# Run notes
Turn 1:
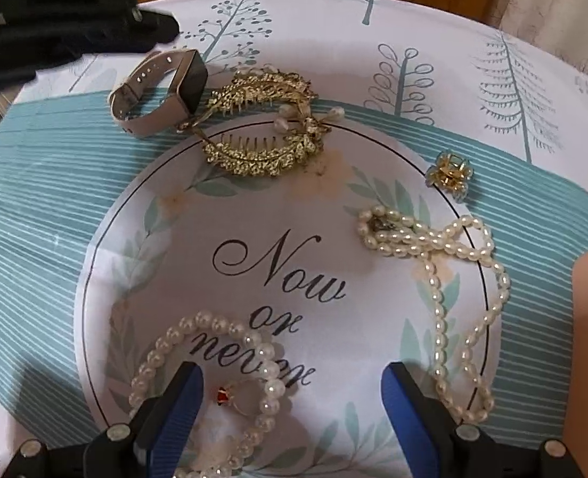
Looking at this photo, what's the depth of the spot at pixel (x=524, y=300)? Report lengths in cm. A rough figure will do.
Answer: 12cm.
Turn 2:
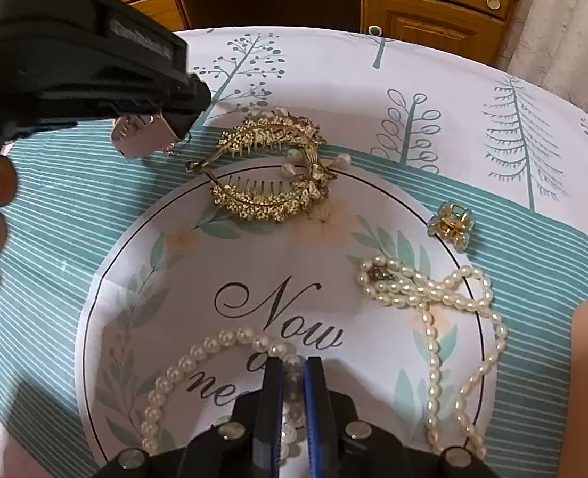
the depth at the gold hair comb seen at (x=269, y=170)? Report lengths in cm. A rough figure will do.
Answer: 17cm.
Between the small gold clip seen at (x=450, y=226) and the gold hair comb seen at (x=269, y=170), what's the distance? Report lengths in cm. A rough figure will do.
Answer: 10cm.
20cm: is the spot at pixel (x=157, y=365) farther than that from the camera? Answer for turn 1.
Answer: No.
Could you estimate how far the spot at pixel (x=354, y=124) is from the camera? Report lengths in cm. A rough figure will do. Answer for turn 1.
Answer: 16cm.
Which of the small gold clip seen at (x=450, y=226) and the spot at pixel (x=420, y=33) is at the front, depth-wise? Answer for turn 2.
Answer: The small gold clip seen at (x=450, y=226).
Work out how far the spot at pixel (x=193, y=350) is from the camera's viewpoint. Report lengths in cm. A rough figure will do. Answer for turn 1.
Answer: 13cm.
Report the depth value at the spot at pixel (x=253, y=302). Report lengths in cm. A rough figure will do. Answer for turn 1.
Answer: 13cm.
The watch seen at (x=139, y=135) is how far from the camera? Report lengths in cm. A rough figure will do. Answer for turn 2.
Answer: 17cm.
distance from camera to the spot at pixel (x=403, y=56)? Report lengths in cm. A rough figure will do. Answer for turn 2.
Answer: 22cm.
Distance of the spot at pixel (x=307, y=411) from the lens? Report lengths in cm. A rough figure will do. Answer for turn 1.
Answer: 12cm.
